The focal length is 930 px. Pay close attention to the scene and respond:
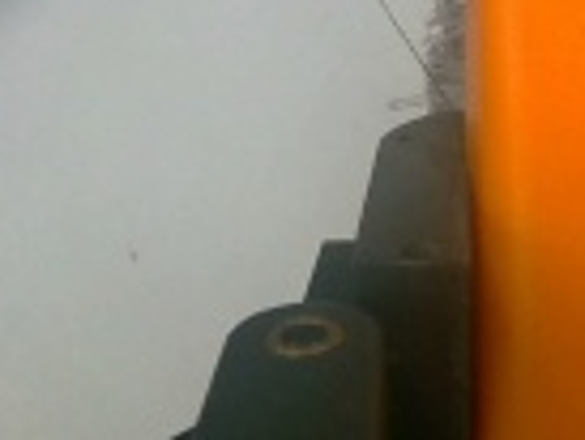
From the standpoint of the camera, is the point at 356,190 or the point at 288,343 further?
the point at 356,190

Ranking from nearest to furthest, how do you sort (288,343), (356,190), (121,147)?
(288,343) → (356,190) → (121,147)

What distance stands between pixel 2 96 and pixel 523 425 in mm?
230

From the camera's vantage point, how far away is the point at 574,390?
0.078 meters

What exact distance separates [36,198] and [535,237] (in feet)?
0.667

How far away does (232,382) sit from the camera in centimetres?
7.0

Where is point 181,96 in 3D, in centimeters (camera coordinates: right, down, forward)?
(-2.7, -3.2, 25.4)

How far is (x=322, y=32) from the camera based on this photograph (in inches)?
9.53

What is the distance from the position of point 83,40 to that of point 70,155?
3.5cm

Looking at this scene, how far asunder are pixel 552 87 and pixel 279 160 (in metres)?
0.164

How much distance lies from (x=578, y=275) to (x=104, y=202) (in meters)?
0.189

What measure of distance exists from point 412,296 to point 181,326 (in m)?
0.160

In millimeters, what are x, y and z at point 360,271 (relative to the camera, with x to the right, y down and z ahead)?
(6, 4, 78)

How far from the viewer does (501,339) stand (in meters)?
0.080

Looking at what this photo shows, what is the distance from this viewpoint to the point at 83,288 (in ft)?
0.808

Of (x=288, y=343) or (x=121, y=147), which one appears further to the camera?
(x=121, y=147)

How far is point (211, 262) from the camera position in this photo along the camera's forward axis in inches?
9.17

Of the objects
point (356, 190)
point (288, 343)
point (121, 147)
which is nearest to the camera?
point (288, 343)

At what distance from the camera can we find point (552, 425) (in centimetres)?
7.8

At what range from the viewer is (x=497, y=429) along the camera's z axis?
8.0cm

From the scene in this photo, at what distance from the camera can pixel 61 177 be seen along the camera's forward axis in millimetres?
261

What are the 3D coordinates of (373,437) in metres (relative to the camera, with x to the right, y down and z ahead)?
(0.006, 0.014, 0.062)
